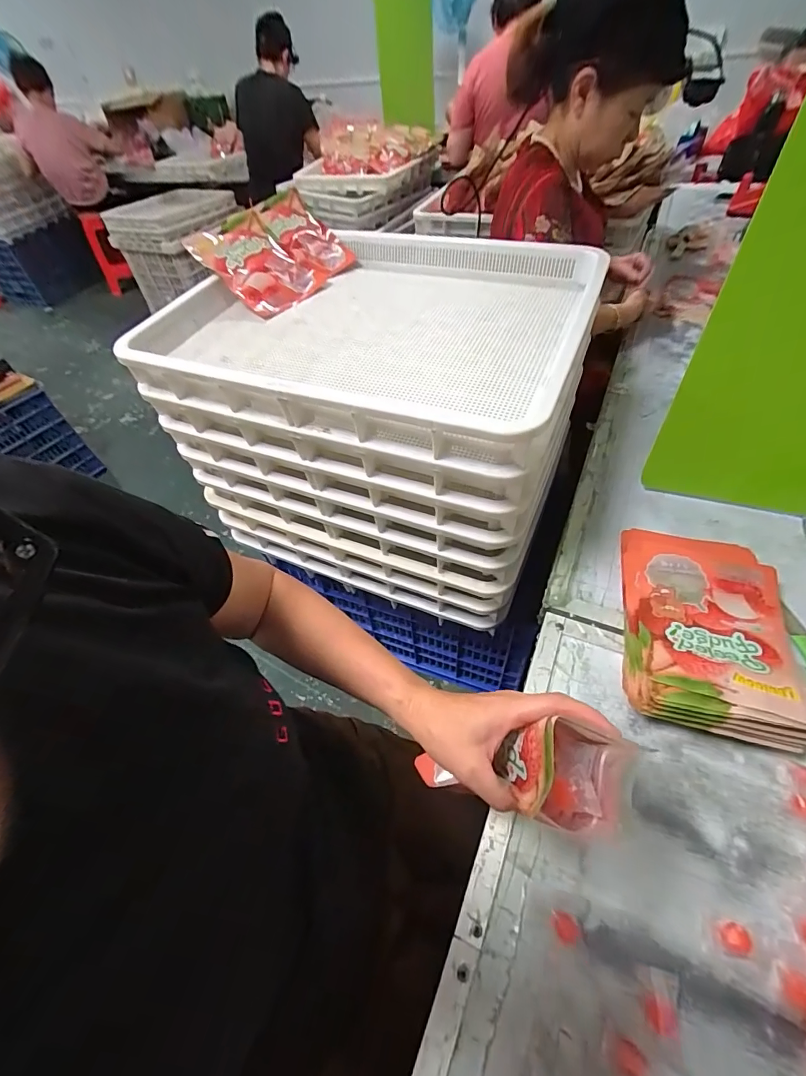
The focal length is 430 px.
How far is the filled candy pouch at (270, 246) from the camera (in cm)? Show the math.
Opposite edges: (183, 241), (356, 263)
Actual span ≈ 31.8 cm
Apparent span = √((356 - 183)² + (263 - 241)²) = 174 px
Distance = focal length · actual span / apparent span = 430 · 31.8 / 174 = 78.6 cm
